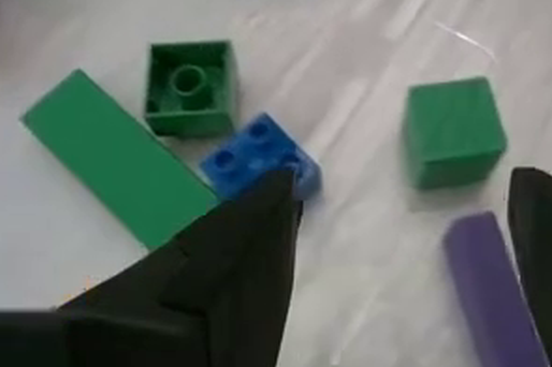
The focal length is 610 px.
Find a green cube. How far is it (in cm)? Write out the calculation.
Location: (453, 132)
Edge pixels: (446, 82), (460, 186)
Apparent size = sqrt((460 - 446)**2 + (186 - 82)**2) = 105 px
Actual size ~ 4.0 cm
Depth = focal length * actual size / apparent size = 610 * 4.0 / 105 = 23.2 cm
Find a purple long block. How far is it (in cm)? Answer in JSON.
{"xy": [494, 311], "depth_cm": 19.3}
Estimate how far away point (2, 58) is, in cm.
26.2
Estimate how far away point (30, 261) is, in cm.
22.3
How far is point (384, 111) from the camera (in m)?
0.25
